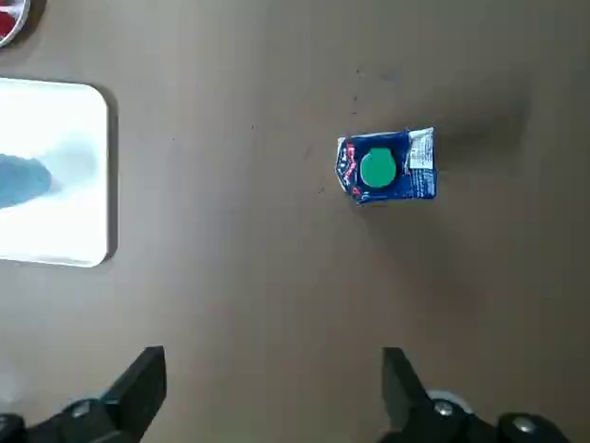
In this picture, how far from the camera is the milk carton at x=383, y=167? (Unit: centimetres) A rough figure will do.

34 cm.

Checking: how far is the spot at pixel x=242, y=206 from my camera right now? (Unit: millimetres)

539 mm.

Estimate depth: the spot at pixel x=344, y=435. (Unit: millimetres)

587 mm.

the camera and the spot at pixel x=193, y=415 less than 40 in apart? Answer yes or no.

Yes.

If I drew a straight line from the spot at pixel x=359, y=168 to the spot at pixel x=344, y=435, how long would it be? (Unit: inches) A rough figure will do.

18 in.

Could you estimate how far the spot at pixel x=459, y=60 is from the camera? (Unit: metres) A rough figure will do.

0.49 m.

